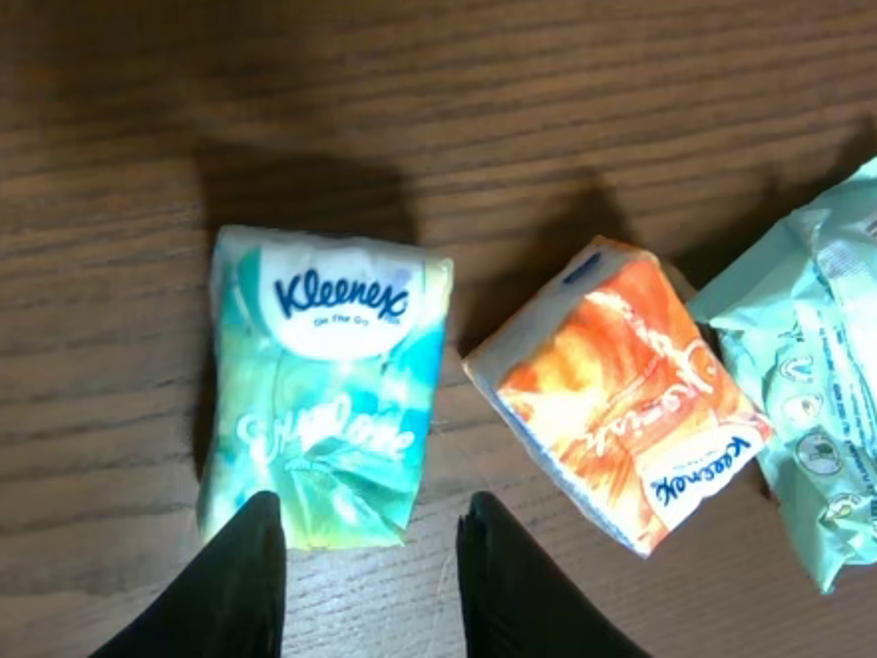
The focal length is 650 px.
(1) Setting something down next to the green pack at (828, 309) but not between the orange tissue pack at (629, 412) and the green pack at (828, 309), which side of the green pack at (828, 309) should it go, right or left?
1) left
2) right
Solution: 2
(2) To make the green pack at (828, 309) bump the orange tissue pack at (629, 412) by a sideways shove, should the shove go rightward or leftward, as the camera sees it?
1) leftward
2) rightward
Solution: 1
